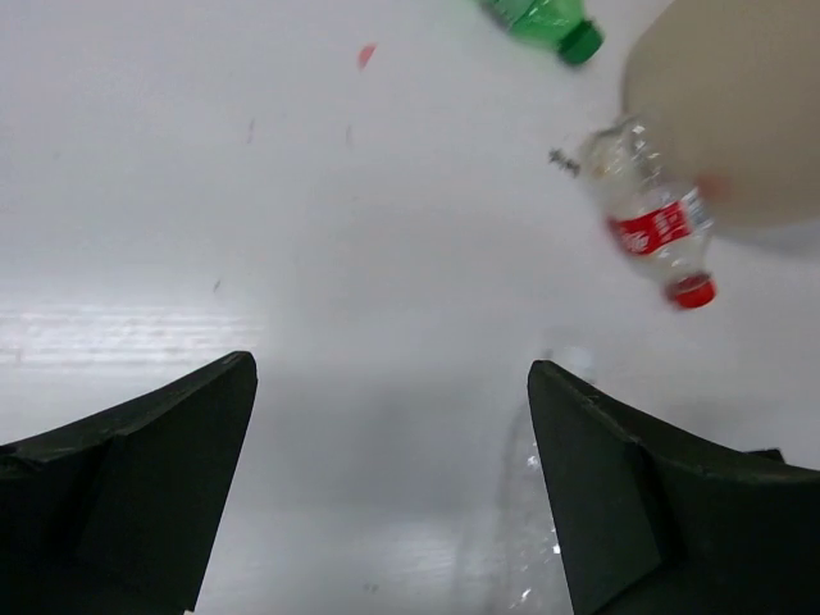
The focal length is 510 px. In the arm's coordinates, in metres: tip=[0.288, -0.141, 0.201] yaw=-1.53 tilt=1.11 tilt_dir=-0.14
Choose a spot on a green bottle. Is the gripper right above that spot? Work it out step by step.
Green bottle: at (556, 24)
Spot straight below the gripper: (301, 389)
Error right in the image ≈ 0.169 m
Error up in the image ≈ 0.275 m
Image right, in the arm's axes = (cos(yaw), sin(yaw)) = (cos(-1.53), sin(-1.53)) = (0.041, -0.999)
Image up, in the arm's axes = (-sin(yaw), cos(yaw)) = (0.999, 0.041)
Move = error right × image right + error up × image up = 0.169 × (0.041, -0.999) + 0.275 × (0.999, 0.041) = (0.282, -0.158) m
Target = tip + move = (0.288, -0.141) + (0.282, -0.158) = (0.570, -0.299) m
Length of the move = √(0.282² + (-0.158)²) = 0.323 m
Lined up (within 0.02 m)? 0.323 ≥ 0.02, so no
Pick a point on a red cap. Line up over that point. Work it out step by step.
Red cap: at (689, 294)
Spot straight below the gripper: (301, 389)
Error right in the image ≈ 0.290 m
Error up in the image ≈ 0.079 m
Image right, in the arm's axes = (cos(yaw), sin(yaw)) = (cos(-1.53), sin(-1.53)) = (0.041, -0.999)
Image up, in the arm's axes = (-sin(yaw), cos(yaw)) = (0.999, 0.041)
Move = error right × image right + error up × image up = 0.290 × (0.041, -0.999) + 0.079 × (0.999, 0.041) = (0.091, -0.286) m
Target = tip + move = (0.288, -0.141) + (0.091, -0.286) = (0.379, -0.427) m
Length of the move = √(0.091² + (-0.286)²) = 0.300 m
Already lined up (within 0.02 m)? 0.300 ≥ 0.02, so no
